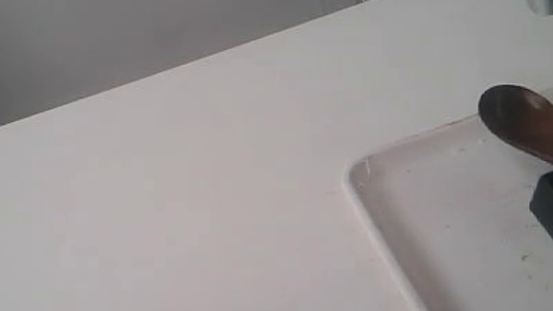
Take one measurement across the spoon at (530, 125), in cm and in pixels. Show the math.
Physical size ≈ 3.4 cm
Opposite edges: (519, 149), (544, 98)
Size in pixels = √((544 − 519)² + (149 − 98)²) = 57 px
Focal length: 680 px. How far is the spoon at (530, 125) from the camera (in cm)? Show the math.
Depth = focal length × physical size ÷ size in pixels = 680 × 3.4 ÷ 57 = 40.6 cm
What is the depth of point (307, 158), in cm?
50.7
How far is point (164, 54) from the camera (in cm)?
97.2
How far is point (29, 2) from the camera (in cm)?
87.9
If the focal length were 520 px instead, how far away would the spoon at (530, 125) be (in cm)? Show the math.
Depth = focal length × physical size ÷ size in pixels = 520 × 3.4 ÷ 57 = 31.0 cm
